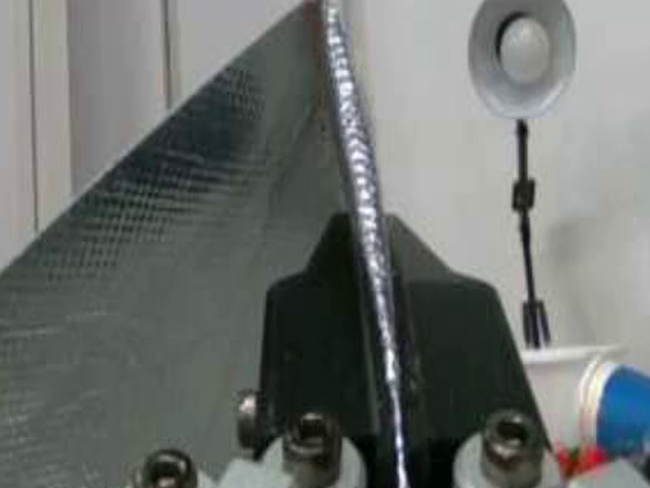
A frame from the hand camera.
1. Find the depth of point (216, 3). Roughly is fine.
About 152 centimetres.
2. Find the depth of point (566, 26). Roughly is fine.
About 86 centimetres.
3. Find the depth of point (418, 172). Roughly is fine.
About 149 centimetres.
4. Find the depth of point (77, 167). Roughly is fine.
About 138 centimetres.
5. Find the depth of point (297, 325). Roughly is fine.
About 12 centimetres.
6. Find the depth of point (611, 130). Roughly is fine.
About 111 centimetres.
